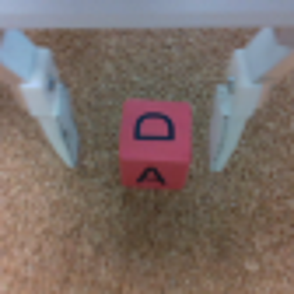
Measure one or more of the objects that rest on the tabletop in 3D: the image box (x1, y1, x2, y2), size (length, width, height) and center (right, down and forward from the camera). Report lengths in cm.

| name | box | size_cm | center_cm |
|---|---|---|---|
| red letter cube | [119, 98, 192, 189] | [3.6, 3.5, 3.7] | [0.5, 0.0, 19.5] |

